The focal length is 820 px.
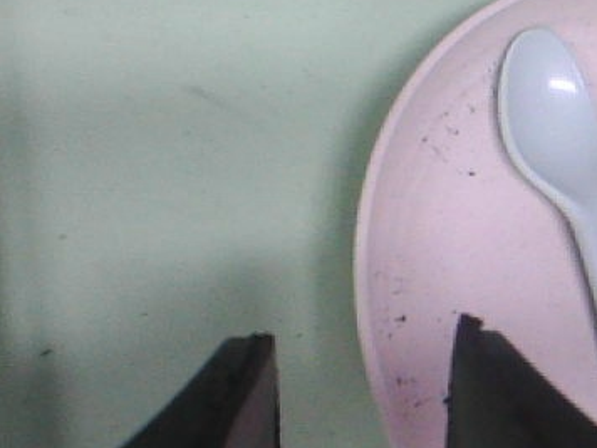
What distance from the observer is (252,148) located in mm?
221

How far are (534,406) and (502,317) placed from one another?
0.14 meters

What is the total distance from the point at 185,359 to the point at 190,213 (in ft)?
0.12

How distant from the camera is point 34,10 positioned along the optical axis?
0.22 meters

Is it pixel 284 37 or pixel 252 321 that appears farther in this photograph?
pixel 284 37

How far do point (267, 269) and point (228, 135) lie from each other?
1.47 inches

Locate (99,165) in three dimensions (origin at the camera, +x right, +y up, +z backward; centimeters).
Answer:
(-4.9, 1.5, -21.0)

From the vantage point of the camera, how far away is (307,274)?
0.710 feet

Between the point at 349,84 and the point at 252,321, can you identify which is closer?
the point at 252,321

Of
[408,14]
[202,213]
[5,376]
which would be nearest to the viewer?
[5,376]

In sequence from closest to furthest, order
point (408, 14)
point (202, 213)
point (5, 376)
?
1. point (5, 376)
2. point (202, 213)
3. point (408, 14)

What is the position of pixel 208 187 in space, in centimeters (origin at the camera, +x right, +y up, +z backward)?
(-2.3, 1.0, -21.6)

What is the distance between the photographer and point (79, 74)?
0.21m

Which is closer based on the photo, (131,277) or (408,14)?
(131,277)

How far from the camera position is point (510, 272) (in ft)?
0.75

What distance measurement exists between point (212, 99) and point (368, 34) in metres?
0.05

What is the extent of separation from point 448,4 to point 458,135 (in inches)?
1.78

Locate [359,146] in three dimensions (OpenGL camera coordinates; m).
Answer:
(0.017, 0.022, -0.228)

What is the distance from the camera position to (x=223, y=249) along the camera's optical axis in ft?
0.70

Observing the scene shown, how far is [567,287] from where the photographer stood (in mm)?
231

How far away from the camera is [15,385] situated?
0.634 feet

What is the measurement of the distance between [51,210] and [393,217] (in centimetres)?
8.5

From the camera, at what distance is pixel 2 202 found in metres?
0.20
